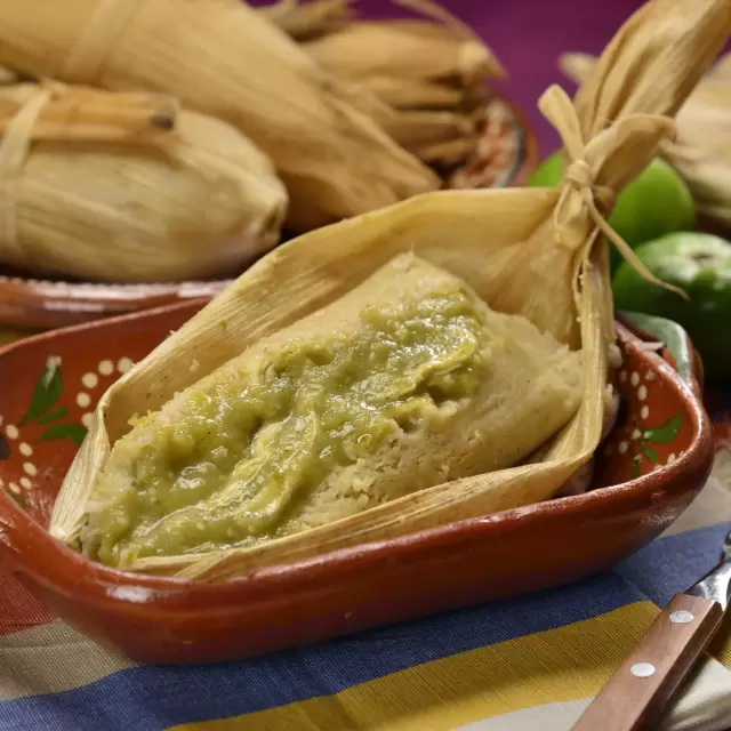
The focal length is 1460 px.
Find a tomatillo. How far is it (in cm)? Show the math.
Pixel: (637, 202)
Edges: (532, 176), (695, 217)
Apparent span = √((695 - 532)² + (217 - 176)²) = 168 px
Real span ≈ 5.1 cm
Depth = focal length · real span / apparent span = 1460 · 5.1 / 168 = 44.3 cm
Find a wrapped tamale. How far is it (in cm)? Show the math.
Pixel: (334, 418)
Edges: (90, 514), (553, 339)
Apparent span = √((553 - 90)² + (514 - 339)²) = 495 px
Real span ≈ 10.9 cm
Depth = focal length · real span / apparent span = 1460 · 10.9 / 495 = 32.1 cm
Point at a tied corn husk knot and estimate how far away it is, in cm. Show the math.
Pixel: (588, 173)
Edges: (556, 86), (643, 278)
Apparent span = √((643 - 556)² + (278 - 86)²) = 211 px
Real span ≈ 5.3 cm
Depth = focal length · real span / apparent span = 1460 · 5.3 / 211 = 36.7 cm
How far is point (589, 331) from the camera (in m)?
0.36
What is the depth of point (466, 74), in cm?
56.0
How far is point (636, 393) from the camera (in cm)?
35.7
